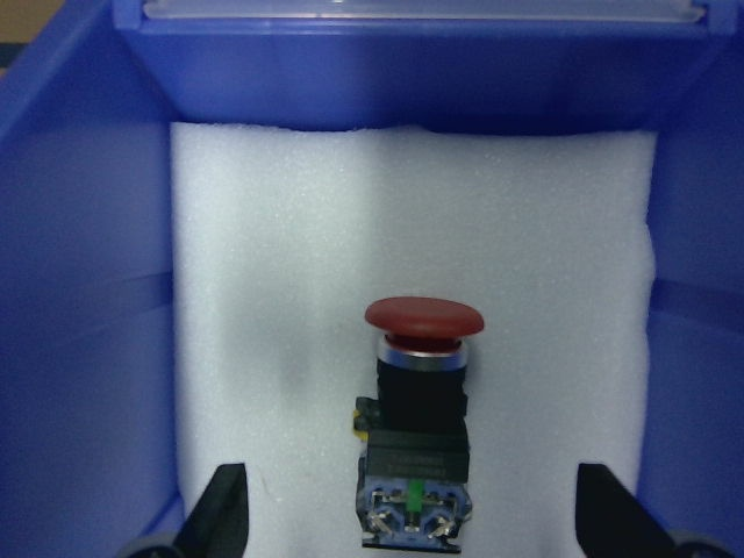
1. Fingertips to the red-capped button: how far?
A. 7.6 cm
B. 4.7 cm
B. 4.7 cm
